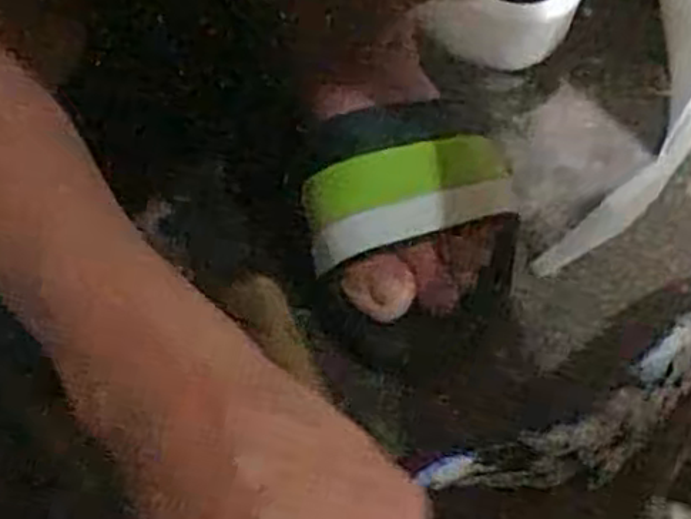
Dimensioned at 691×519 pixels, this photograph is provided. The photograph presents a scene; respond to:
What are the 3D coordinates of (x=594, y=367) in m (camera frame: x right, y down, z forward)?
(0.119, 0.054, 0.444)

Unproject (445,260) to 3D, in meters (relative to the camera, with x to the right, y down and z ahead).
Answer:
(0.047, 0.003, 0.446)

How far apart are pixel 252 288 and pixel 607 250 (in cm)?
27.2

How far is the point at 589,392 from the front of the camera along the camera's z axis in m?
0.434

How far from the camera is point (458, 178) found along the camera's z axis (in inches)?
18.16

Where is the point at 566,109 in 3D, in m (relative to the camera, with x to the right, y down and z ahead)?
(0.132, -0.087, 0.582)

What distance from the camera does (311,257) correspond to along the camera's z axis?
465mm

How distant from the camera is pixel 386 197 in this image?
454 mm

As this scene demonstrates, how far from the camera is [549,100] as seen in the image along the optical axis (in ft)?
1.943

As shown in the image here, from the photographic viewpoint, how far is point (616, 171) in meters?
0.542

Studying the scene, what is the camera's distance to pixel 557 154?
21.67 inches

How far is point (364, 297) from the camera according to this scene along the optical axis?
0.437 meters

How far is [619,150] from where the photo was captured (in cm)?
55.2
